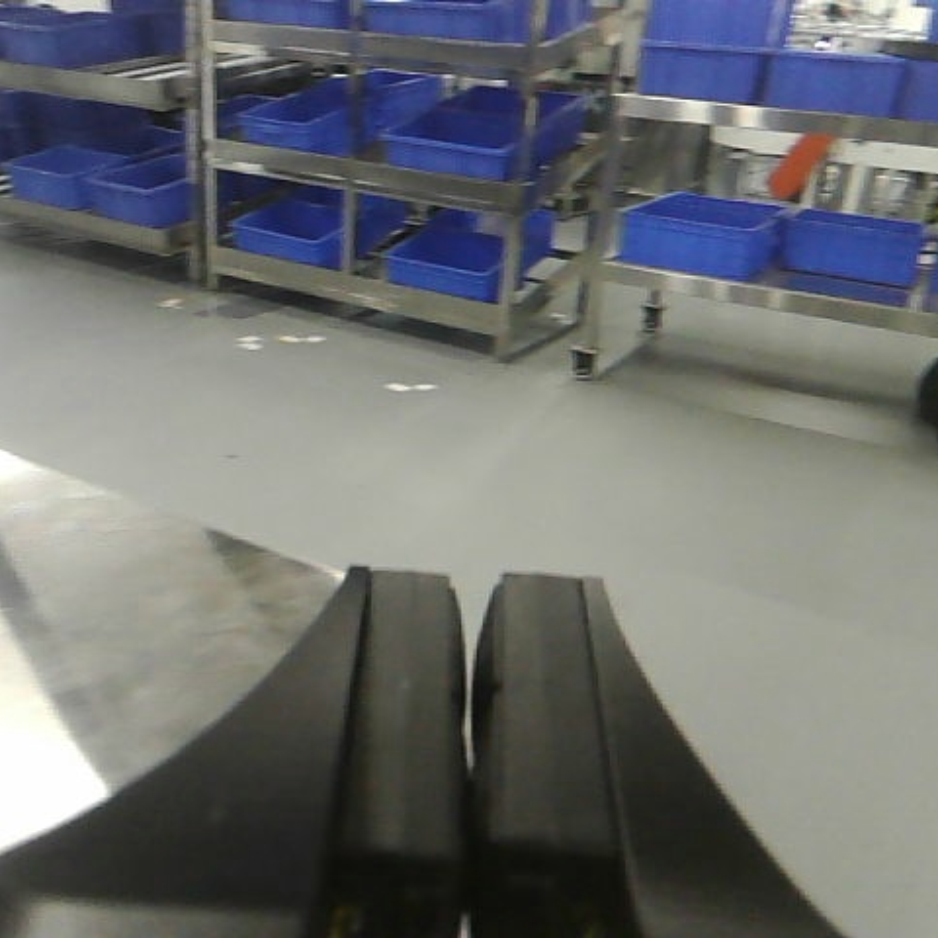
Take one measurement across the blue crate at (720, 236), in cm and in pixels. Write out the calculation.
Physical size ≈ 44.3 cm
Edge pixels: (624, 223), (777, 245)
Size in the image = √((777 − 624)² + (245 − 223)²) = 155 px
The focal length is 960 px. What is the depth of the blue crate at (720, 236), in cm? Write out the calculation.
Depth = focal length × physical size ÷ size in the image = 960 × 44.3 ÷ 155 = 274.4 cm
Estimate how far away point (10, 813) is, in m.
0.333
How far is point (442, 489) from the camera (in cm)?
214.8
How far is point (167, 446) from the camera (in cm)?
226.8
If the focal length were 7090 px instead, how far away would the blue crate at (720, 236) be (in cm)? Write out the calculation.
Depth = focal length × physical size ÷ size in the image = 7090 × 44.3 ÷ 155 = 2026.4 cm
